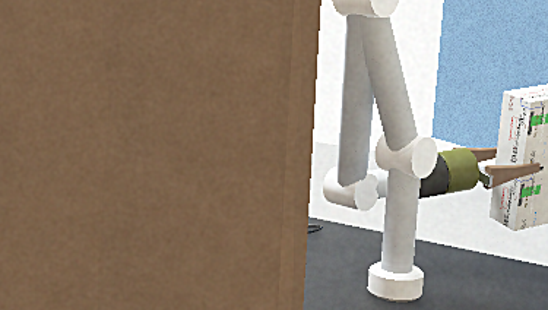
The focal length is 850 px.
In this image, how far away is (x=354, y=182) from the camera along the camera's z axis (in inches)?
46.71

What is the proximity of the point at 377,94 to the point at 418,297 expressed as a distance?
0.279 meters

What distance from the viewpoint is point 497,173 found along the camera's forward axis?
1.260 metres

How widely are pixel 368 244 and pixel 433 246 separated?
10.5cm

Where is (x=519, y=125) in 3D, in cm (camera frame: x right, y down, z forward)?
(35.8, -4.3, 128.5)

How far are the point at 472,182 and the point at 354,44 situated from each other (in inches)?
13.43

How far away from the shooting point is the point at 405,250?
1.128 m

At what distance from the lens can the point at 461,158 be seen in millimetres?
1261

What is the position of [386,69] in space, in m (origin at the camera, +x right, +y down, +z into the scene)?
(0.135, -0.103, 1.044)

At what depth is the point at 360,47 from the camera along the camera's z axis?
1043mm

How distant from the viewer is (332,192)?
3.980 ft

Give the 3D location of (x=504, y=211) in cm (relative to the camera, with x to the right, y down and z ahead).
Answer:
(35.3, 8.7, 134.4)

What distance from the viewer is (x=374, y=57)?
1.038 metres

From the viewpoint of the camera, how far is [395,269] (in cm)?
113.2

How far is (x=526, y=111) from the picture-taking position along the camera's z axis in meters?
1.267
